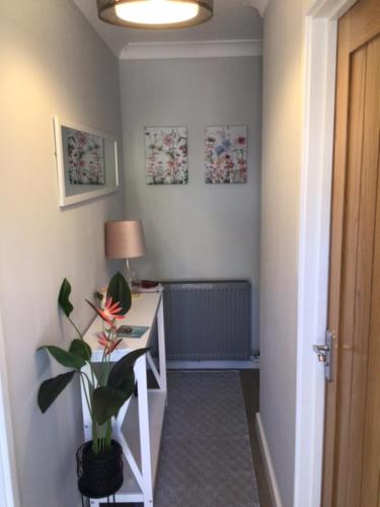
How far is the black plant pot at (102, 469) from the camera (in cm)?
183.4
